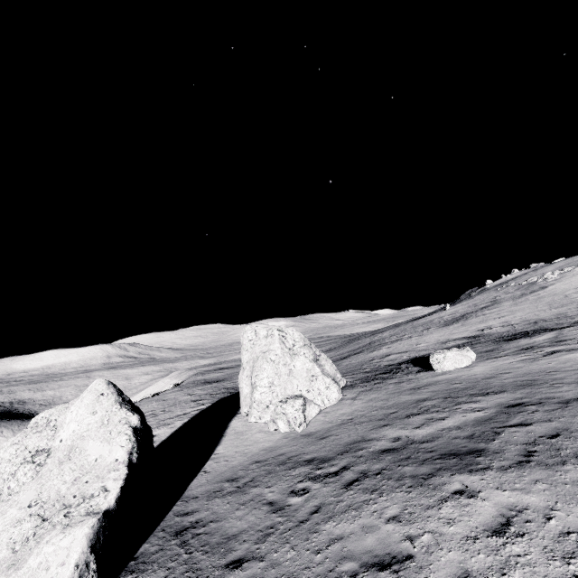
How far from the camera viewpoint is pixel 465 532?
583 centimetres

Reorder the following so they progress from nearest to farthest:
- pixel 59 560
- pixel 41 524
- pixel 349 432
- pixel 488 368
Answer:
pixel 59 560 → pixel 41 524 → pixel 349 432 → pixel 488 368

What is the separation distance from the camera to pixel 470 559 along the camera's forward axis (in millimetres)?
5305

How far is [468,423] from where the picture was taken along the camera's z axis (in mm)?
10461

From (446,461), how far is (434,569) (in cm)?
336

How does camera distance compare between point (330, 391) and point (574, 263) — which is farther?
point (574, 263)

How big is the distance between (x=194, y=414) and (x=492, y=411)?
2421 centimetres

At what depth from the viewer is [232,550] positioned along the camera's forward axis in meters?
7.92

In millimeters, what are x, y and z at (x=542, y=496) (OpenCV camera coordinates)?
(5287, 4326, 6031)

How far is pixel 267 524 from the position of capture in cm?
851

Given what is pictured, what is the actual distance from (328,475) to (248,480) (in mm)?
3595

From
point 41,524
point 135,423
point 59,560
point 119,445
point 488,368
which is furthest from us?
point 488,368

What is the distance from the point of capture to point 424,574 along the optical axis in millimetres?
5312

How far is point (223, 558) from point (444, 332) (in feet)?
104

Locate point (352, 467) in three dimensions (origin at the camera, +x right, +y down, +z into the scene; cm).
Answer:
(215, 603, 977)

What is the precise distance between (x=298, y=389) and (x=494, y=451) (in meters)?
10.3

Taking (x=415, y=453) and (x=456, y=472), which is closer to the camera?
(x=456, y=472)

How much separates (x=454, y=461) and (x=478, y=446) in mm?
1083

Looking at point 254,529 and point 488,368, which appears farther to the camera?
point 488,368

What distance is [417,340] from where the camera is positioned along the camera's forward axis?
32.9 metres

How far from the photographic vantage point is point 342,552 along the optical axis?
21.3 ft

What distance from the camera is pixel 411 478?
7980 mm

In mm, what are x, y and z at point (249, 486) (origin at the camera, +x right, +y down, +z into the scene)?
(-1503, 7548, 11055)
